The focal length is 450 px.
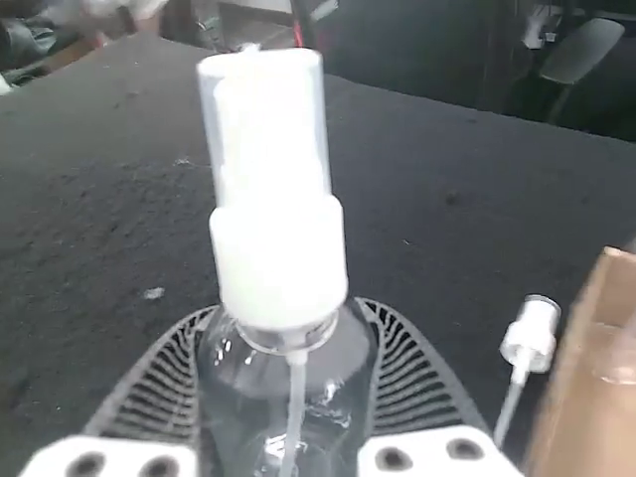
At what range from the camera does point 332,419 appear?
0.335ft

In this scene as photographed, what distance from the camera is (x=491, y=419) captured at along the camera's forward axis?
226 millimetres

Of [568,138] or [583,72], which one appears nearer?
[568,138]

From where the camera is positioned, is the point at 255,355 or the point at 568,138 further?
the point at 568,138

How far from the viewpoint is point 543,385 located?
24.2 cm

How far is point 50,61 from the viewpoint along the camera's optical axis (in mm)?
1093

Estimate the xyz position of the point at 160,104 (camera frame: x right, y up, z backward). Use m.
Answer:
(-0.157, 0.132, -0.468)

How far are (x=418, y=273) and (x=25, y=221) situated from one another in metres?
0.310

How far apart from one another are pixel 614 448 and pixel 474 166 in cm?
21.3

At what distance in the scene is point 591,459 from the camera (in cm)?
22.1

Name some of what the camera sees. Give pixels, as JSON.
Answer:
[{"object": "clear bottle", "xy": [283, 383]}]

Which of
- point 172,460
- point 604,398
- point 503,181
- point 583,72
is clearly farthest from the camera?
point 583,72

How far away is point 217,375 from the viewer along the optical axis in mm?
101

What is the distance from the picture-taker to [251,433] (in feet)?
0.335

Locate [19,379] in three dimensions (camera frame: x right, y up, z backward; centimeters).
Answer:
(-17.4, -8.7, -26.9)

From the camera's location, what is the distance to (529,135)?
387mm

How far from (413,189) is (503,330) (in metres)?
0.130

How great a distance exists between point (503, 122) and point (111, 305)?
0.350 meters
